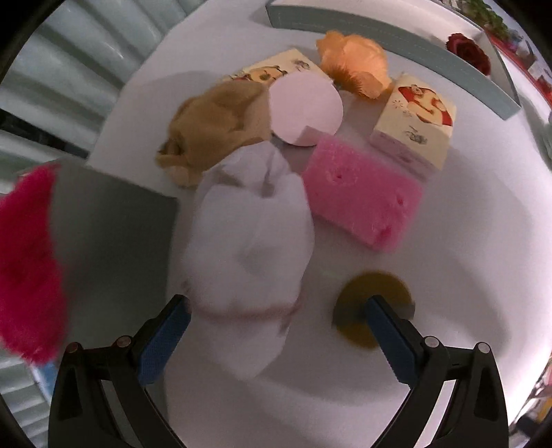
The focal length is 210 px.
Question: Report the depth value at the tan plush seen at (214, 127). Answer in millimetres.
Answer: 93 millimetres

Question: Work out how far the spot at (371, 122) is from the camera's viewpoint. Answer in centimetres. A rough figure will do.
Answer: 12 centimetres

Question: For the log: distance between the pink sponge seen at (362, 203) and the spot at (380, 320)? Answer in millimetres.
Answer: 58 millimetres

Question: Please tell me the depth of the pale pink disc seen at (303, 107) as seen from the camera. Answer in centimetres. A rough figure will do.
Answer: 11 centimetres

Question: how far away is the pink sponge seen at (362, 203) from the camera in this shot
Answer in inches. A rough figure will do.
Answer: 4 inches

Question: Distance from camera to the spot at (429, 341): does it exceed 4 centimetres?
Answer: yes

